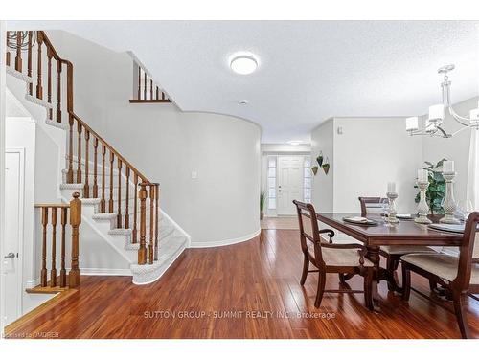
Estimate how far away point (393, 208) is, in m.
1.989
